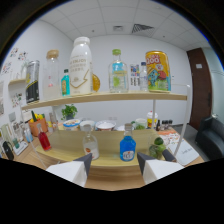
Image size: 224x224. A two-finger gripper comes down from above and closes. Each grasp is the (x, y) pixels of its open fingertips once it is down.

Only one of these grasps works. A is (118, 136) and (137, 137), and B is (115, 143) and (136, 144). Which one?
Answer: A

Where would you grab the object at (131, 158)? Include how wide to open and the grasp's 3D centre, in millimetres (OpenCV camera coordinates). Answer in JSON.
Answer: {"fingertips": [[117, 138], [138, 135]], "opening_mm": 53, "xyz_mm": [38, 57, 196]}

